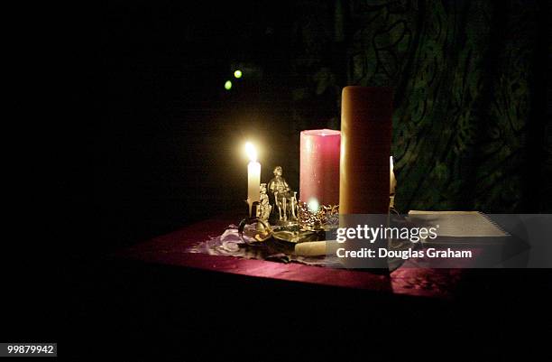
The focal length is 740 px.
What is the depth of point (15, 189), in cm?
138.3
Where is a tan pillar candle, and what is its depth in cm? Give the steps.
Pixel: (365, 150)
Edges: (363, 213), (367, 87)
Span in pixels = √((367 − 363)² + (213 − 87)²) = 126 px
Real span ≈ 18.2 cm
Depth = focal length × real span ÷ span in pixels = 740 × 18.2 ÷ 126 = 106.9 cm
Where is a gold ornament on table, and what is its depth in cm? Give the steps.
Pixel: (317, 217)
Edges: (298, 216), (338, 217)
Span in pixels = √((338 − 298)² + (217 − 216)²) = 40 px
Real span ≈ 6.9 cm
Depth = focal length × real span ÷ span in pixels = 740 × 6.9 ÷ 40 = 127.7 cm
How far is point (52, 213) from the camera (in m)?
1.44
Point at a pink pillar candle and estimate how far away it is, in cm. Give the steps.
Pixel: (319, 166)
Edges: (319, 204), (320, 129)
Span in pixels = √((320 − 319)² + (204 − 129)²) = 75 px
Real span ≈ 12.6 cm
Depth = focal length × real span ÷ span in pixels = 740 × 12.6 ÷ 75 = 124.3 cm
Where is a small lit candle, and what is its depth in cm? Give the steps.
Pixel: (253, 176)
Edges: (249, 142), (253, 215)
Span in pixels = √((253 − 249)² + (215 − 142)²) = 73 px
Real span ≈ 12.8 cm
Depth = focal length × real span ÷ span in pixels = 740 × 12.8 ÷ 73 = 129.8 cm
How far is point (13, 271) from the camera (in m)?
1.40
